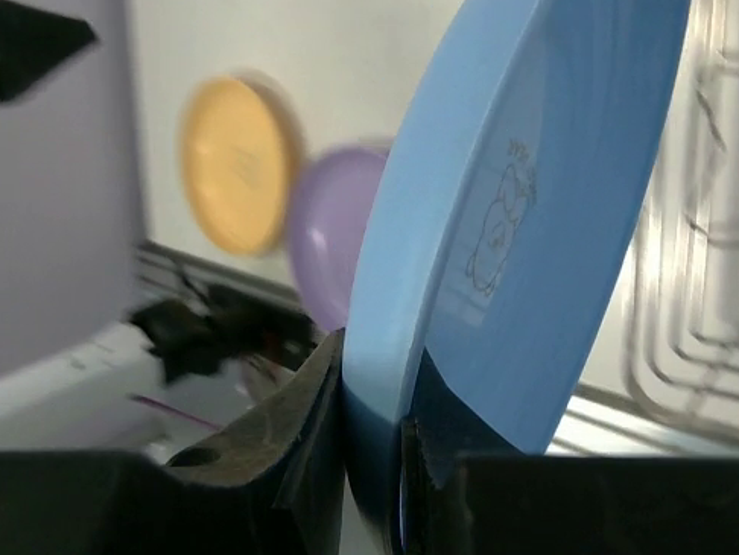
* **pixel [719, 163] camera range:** 36.4 cm
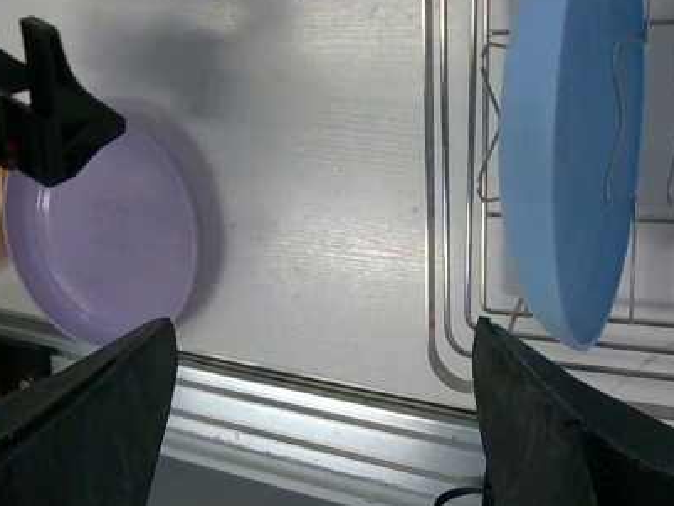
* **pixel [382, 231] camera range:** 46.6 cm
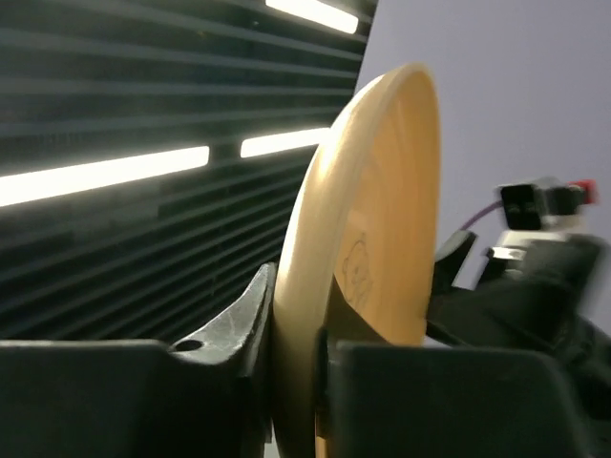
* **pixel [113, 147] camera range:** 207.5 cm
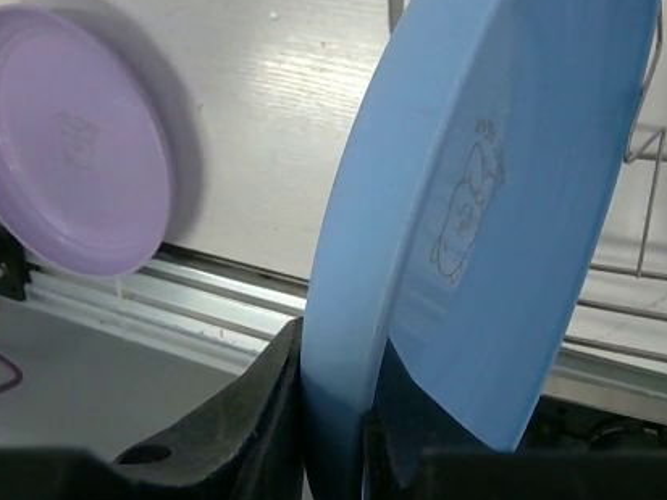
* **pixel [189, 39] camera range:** 40.0 cm
